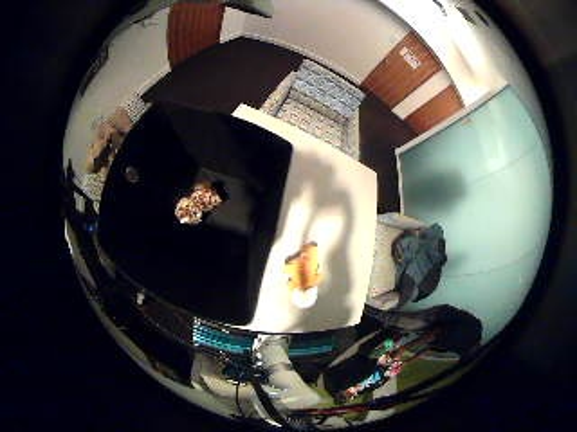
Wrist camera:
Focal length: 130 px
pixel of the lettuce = Not in frame.
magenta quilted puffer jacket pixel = No magenta quilted puffer jacket in this image.
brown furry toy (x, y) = <199, 204>
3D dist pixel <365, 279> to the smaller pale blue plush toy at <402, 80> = Not visible.
